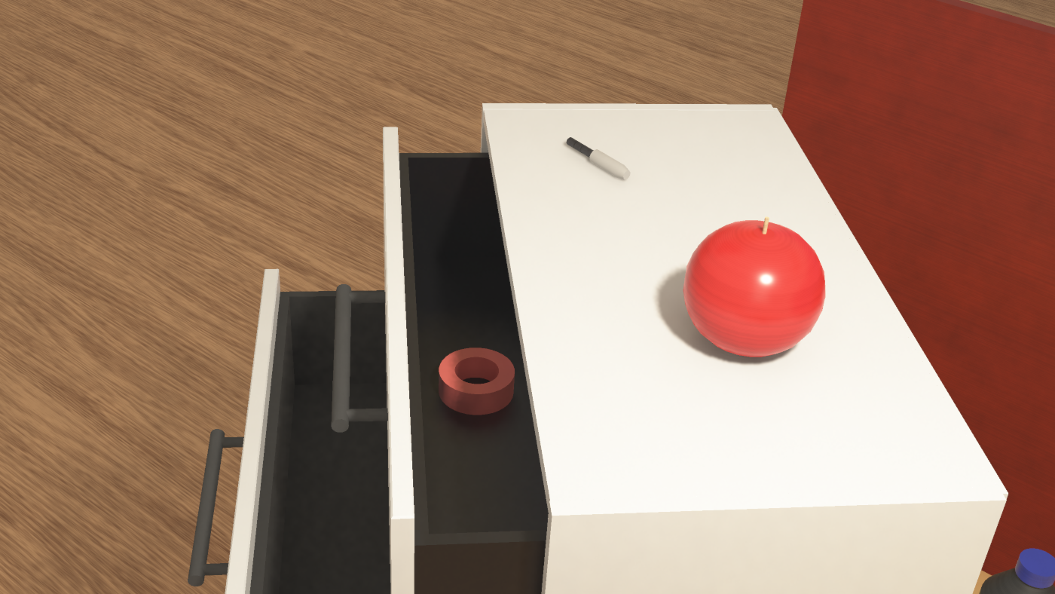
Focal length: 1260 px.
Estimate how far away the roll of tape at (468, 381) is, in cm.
89.0
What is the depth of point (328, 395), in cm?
112.0
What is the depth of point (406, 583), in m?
0.673
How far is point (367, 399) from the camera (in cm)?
111.9
